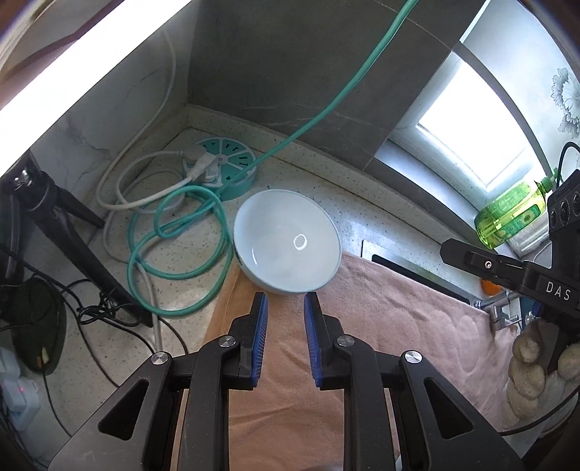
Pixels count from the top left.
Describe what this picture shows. A black two-fingered gripper points toward a white bowl on a pink cloth, with coiled cables, a round power strip and a green bottle nearby, and another robot arm at the right.
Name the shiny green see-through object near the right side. A green bottle
what's the gap in depth from the point at (x=334, y=249) to the point at (x=466, y=200)
Give it in metres. Leave out the unit. 0.210
Of the point at (x=254, y=259) and the pink towel seen at (x=398, y=308), which has the smaller depth? point at (x=254, y=259)
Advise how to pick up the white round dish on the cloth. Grip it gently by the rim with one finger inside and one outside, then lift it straight up.
please estimate depth for the white bowl seen at (x=286, y=242)
Give it in metres. Leave out the unit. 0.235
